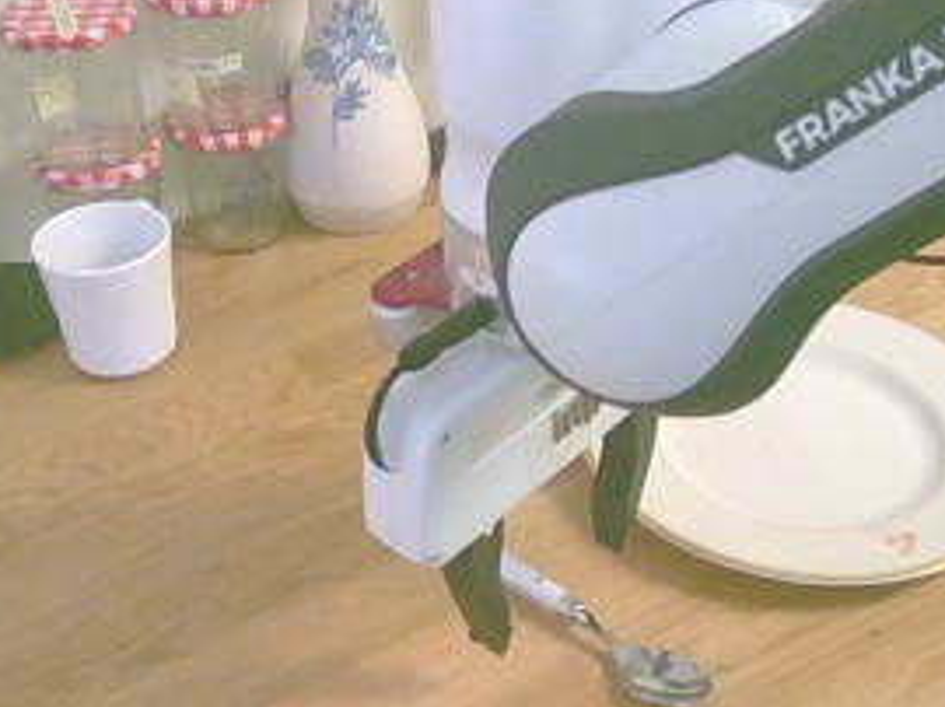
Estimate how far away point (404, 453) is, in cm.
51.0
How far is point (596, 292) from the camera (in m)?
0.369
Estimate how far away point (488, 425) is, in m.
0.532
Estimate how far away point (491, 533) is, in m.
0.575
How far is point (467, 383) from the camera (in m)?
0.513
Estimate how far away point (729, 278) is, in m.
0.354
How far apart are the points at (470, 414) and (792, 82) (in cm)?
21.9
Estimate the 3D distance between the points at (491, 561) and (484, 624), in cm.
5.2
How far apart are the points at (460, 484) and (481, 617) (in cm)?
11.4
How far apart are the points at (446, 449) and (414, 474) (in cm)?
1.5
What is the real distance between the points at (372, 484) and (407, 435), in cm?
3.4
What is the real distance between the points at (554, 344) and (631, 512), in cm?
28.9
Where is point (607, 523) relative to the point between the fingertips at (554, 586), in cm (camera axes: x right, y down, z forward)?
2.7, -2.8, 1.6
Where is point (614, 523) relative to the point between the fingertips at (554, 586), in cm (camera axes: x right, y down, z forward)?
3.0, -2.9, 1.2
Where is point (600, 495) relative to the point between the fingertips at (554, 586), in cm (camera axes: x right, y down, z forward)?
2.3, -4.3, 0.9
